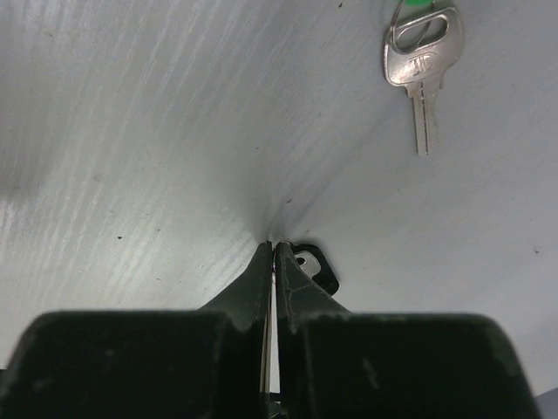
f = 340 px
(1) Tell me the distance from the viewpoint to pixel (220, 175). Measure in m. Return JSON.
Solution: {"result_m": 0.123}
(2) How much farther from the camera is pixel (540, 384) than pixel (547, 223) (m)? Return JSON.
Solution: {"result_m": 0.215}
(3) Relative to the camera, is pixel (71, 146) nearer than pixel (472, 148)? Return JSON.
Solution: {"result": true}
